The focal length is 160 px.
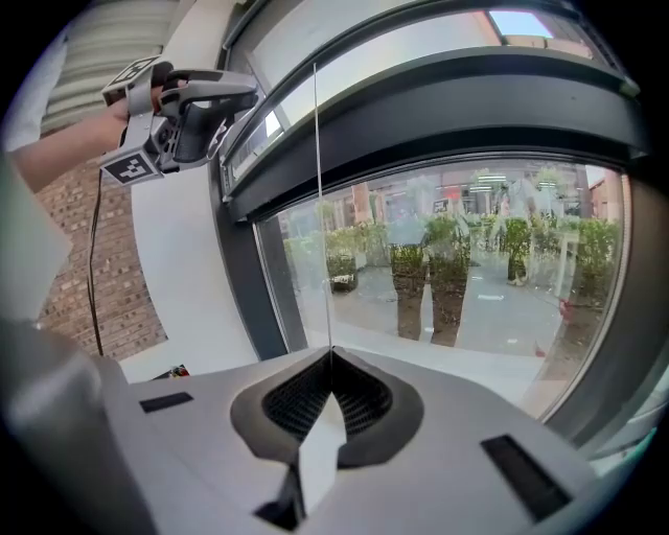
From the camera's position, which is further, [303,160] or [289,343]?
[289,343]

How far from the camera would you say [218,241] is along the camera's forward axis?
1.402 feet

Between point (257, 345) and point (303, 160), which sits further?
point (257, 345)

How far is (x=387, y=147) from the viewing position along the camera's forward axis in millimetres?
144

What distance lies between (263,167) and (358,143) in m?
0.205

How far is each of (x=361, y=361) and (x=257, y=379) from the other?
58mm

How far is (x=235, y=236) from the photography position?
45.2 cm

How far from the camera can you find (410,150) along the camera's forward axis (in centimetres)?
15.1

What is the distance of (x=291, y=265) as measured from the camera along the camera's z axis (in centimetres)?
52.1

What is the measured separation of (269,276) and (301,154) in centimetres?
42.5

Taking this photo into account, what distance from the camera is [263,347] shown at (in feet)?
1.741

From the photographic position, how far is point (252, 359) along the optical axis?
52.0cm

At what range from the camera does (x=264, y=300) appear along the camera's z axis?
1.755 ft

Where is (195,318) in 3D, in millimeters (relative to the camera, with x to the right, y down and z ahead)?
(-434, 155, 386)

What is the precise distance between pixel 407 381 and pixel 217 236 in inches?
22.06

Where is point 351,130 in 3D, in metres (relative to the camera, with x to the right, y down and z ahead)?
(0.020, -0.168, 0.155)

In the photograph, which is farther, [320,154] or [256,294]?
[256,294]

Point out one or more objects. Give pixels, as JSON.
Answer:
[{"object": "cord", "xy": [319, 157]}]
